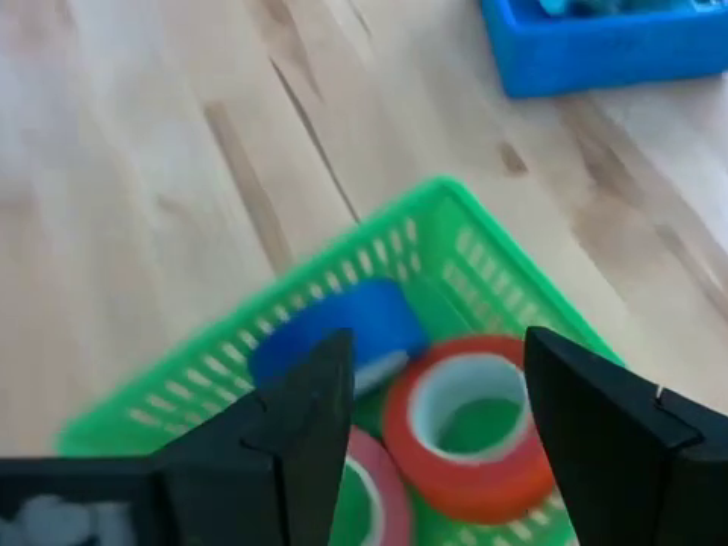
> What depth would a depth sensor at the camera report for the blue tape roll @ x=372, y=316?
15.8 cm.
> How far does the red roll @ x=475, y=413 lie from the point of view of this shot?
19.1 cm.
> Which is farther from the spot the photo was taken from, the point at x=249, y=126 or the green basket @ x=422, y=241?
The point at x=249, y=126.
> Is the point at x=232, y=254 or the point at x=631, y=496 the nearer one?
The point at x=631, y=496.
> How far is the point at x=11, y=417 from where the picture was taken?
21.2 cm.
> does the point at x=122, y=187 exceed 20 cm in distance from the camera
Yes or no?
Yes.
